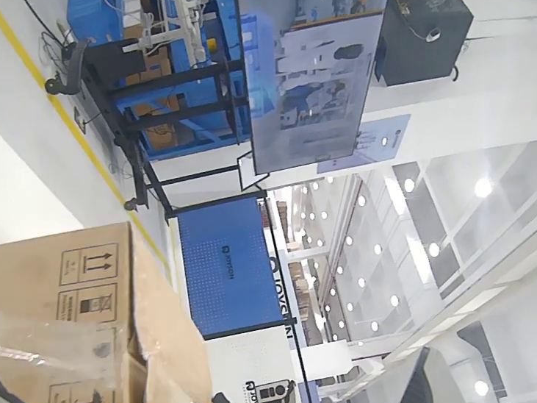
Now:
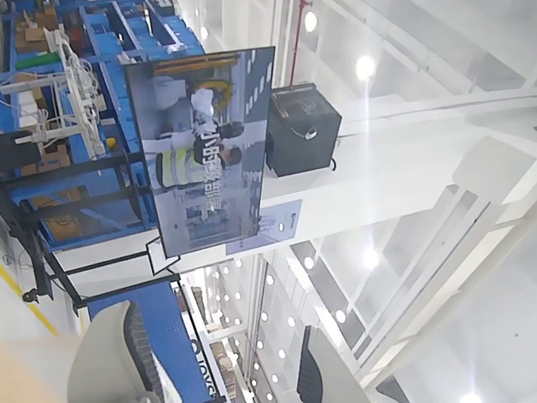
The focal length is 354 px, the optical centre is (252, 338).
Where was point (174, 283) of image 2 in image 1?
[260, 199]
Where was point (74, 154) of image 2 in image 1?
[175, 59]
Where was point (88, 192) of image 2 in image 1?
[186, 101]
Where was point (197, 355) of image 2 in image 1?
[275, 273]
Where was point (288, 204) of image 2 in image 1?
[394, 119]
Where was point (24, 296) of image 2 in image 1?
[126, 205]
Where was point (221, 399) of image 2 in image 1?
[292, 320]
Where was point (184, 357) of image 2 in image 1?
[261, 275]
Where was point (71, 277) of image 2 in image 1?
[165, 188]
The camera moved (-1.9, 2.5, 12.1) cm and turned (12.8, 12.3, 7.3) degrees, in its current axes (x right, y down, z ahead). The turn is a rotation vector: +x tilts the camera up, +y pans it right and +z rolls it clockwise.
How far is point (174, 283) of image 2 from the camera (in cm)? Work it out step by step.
Match in image 1: (260, 199)
Lens distortion: small
Without the rotation = (260, 199) rotated by (-12.8, -12.3, -7.3) degrees = (173, 287)
Parallax in y = 287 - 283 = 4 px, too small to triangulate
Depth by eye ~ 381.3 cm
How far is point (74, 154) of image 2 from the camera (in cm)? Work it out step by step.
Match in image 1: (175, 59)
Lens distortion: too large to triangulate
Depth by eye ~ 252.7 cm
